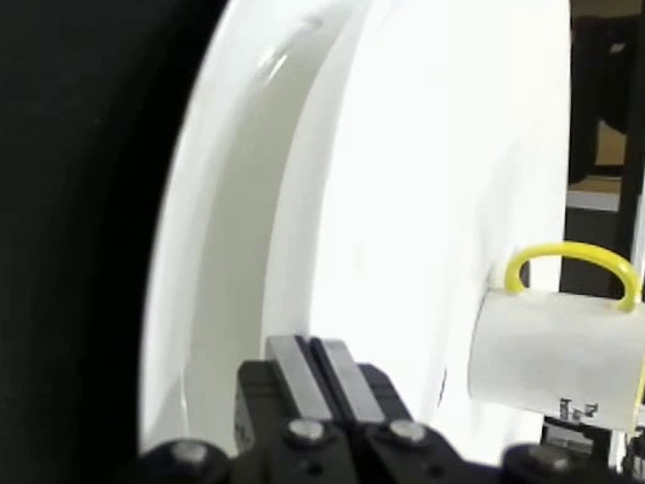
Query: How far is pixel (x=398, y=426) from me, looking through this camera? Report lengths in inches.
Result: Maybe 5.4 in.
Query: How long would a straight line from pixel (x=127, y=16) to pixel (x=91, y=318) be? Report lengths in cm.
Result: Roughly 6.7 cm.
